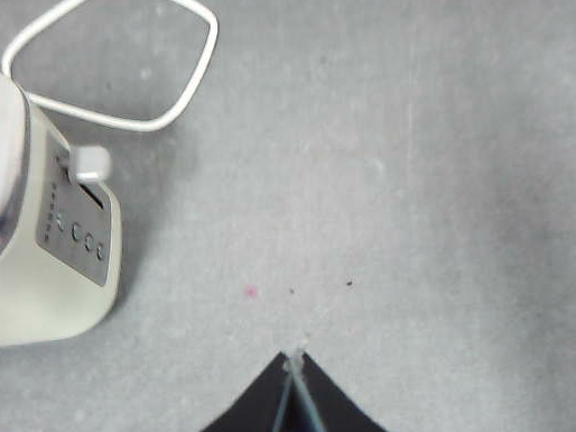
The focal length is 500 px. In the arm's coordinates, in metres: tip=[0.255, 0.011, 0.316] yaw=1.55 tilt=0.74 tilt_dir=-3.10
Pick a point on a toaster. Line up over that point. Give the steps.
Toaster: at (0, 254)
Where the gripper would land: (319, 429)
Gap right in the image ≈ -0.178 m
Gap up in the image ≈ 0.084 m
Image right, in the arm's axes = (cos(yaw), sin(yaw)) = (cos(1.55), sin(1.55)) = (0.021, 1.000)
Image up, in the arm's axes = (-sin(yaw), cos(yaw)) = (-1.000, 0.021)
Move = gap right * image right + gap up * image up = -0.178 * (0.021, 1.000) + 0.084 * (-1.000, 0.021) = (-0.088, -0.176) m
Target = tip + move = (0.255, 0.011) + (-0.088, -0.176) = (0.167, -0.165) m
Distance to move = sqrt((-0.088)^2 + (-0.176)^2) = 0.197 m
Lined up already (within 0.02 m)? 0.197 >= 0.02, so no
